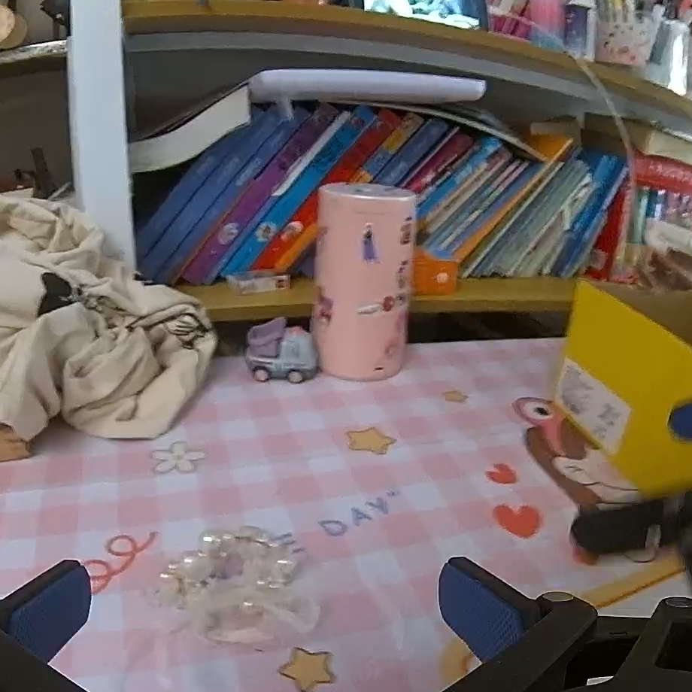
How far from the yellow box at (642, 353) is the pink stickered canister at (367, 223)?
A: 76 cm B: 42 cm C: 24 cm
C
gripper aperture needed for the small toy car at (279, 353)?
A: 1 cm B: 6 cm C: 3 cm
B
